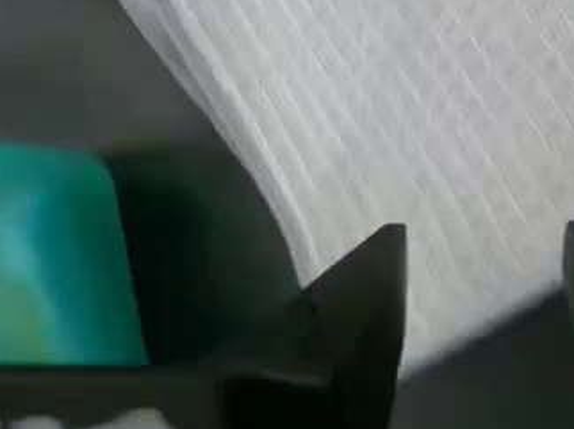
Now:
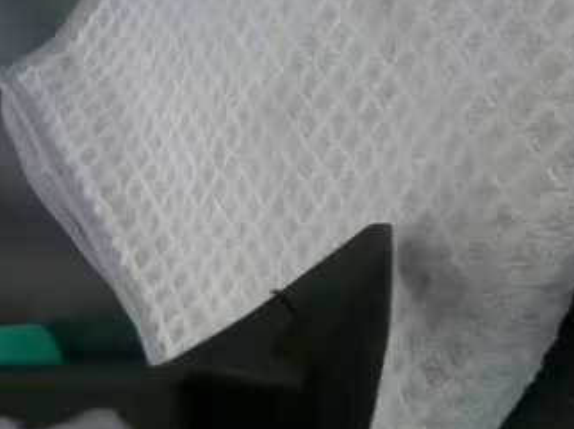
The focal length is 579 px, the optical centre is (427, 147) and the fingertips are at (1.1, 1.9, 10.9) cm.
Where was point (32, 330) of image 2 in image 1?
[93, 168]
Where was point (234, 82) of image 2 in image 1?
out of view
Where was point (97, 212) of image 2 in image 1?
[194, 41]
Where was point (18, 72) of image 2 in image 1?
out of view
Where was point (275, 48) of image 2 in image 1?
out of view
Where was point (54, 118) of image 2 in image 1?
out of view
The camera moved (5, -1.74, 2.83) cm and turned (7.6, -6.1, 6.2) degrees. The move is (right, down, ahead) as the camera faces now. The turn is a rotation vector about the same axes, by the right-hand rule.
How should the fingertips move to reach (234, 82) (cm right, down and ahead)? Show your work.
In image 1: out of view, so can't triangulate
Depth by eye ~ 16.2 cm
Right of the camera = (x - centre x) * depth / focal length = (234 - 427) * 16.2 / 579 = -5.4 cm
Down from the camera = (y - centre y) * depth / focal length = (82 - 147) * 16.2 / 579 = -1.8 cm
Offset = (right, down, depth) - fingertips = (-5.4, -1.8, 16.2) - (1.1, 1.9, 10.9) = (-6.5, -3.7, 5.3) cm
If I closed now, would that point be between the fingertips? no
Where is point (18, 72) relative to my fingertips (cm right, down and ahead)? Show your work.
In image 1: out of view, so can't triangulate
Depth by eye ~ 22.9 cm
Right of the camera ~ -16.4 cm
Down from the camera ~ -3.0 cm
Offset = (right, down, depth) - fingertips = (-16.4, -3.0, 22.9) - (1.1, 1.9, 10.9) = (-17.5, -4.9, 12.0) cm
If I closed now, would that point be between the fingertips? no
